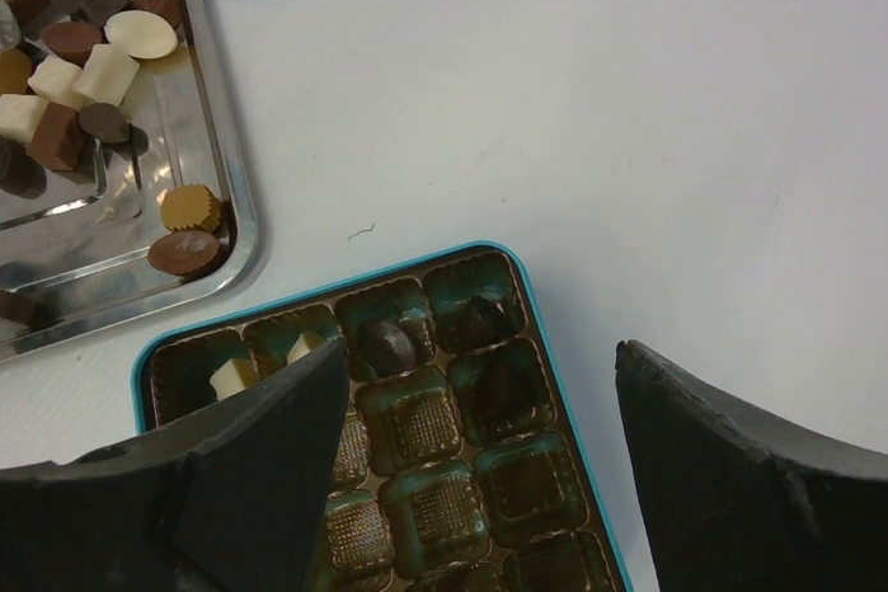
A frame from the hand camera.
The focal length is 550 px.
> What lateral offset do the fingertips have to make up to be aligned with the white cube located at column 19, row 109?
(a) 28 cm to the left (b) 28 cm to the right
(a)
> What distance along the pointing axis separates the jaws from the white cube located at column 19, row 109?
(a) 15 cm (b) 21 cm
(b)
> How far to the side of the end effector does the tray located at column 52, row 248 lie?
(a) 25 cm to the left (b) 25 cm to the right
(a)
